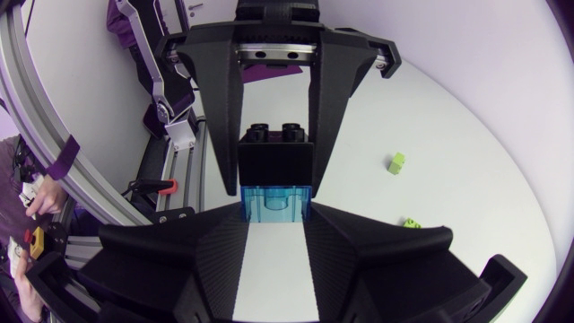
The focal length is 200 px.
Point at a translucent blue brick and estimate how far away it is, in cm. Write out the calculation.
Position in the image: (272, 203)
Endpoints: (242, 204), (309, 204)
Size in pixels = 309 − 242 = 67 px
Real size ≈ 3.3 cm
Depth = focal length × real size ÷ size in pixels = 200 × 3.3 ÷ 67 = 9.9 cm
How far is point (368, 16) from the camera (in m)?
0.911
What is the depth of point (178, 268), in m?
0.037
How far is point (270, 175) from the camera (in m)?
0.092
